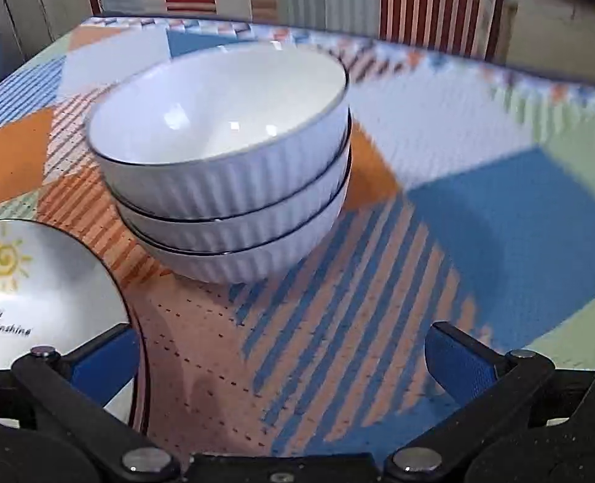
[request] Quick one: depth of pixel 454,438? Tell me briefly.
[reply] Relative to the camera, pixel 454,438 sits at a depth of 6.2 cm.
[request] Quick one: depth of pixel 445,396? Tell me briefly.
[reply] Relative to the camera, pixel 445,396 sits at a depth of 19.9 cm.
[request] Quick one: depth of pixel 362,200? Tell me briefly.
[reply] Relative to the camera, pixel 362,200 sits at a depth of 28.2 cm.
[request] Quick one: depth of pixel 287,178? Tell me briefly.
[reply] Relative to the camera, pixel 287,178 sits at a depth of 16.8 cm.
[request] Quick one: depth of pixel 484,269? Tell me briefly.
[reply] Relative to the camera, pixel 484,269 sits at a depth of 24.2 cm.
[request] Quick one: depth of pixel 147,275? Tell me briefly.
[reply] Relative to the camera, pixel 147,275 sits at a depth of 25.6 cm.
